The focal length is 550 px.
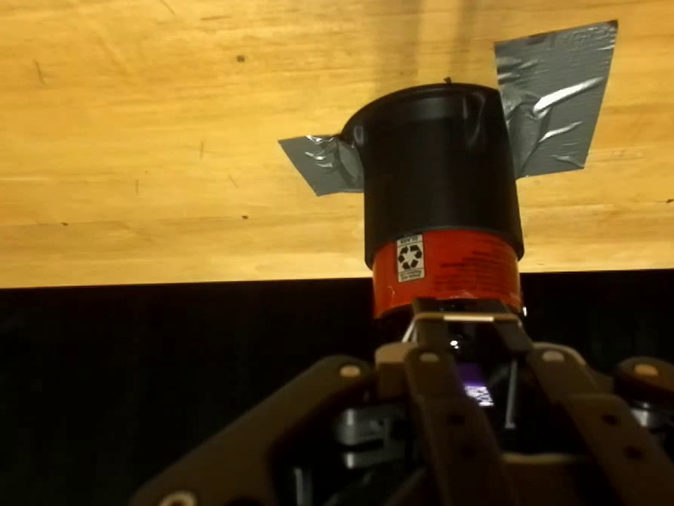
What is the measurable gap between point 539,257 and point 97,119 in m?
0.38

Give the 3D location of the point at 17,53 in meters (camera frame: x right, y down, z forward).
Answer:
(-0.131, -0.082, 0.233)

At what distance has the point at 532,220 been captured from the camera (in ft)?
1.34

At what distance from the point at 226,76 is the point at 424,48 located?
0.09 metres

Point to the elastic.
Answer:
[470, 319]

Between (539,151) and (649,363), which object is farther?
(539,151)

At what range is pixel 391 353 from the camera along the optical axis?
0.433ft

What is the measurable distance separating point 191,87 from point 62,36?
0.174 feet

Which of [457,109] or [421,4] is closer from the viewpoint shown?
[421,4]

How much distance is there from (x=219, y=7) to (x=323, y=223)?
0.719ft

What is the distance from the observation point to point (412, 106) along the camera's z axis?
25.9 cm

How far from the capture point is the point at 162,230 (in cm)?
42.7

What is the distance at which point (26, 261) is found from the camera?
0.51 m

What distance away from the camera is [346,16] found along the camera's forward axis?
211mm

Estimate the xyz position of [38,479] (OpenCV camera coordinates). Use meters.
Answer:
(-0.374, 0.285, 0.713)

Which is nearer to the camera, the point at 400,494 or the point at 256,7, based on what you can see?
the point at 400,494

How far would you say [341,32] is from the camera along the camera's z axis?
8.60 inches

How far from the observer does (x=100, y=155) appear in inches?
12.35
